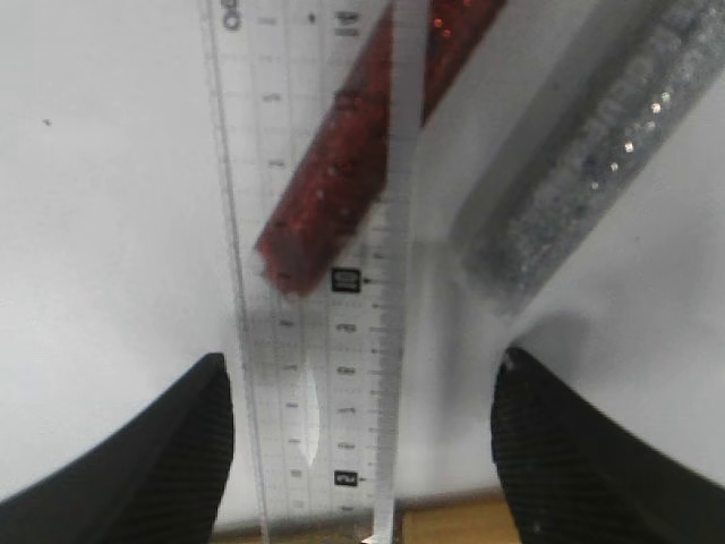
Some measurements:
[request] What's the distance from my viewpoint to pixel 611,274? In millimeters, please.
[reply] 107 millimetres.
[request] What's the distance from my viewpoint to pixel 349,475? In millimeters, please.
[reply] 118 millimetres.
[request] What's the distance from my viewpoint to pixel 556,305? In millimeters, please.
[reply] 111 millimetres.
[request] What's the distance from my viewpoint to pixel 685,119? In millimeters, please.
[reply] 91 millimetres.
[request] What's the distance from my viewpoint to pixel 640,154? In millimeters, please.
[reply] 83 millimetres.
[request] What's the distance from my viewpoint to pixel 612,500? In millimeters, please.
[reply] 69 millimetres.
[request] How far is pixel 476,85 from where the picture was taken? In millimeters, please.
[reply] 91 millimetres.
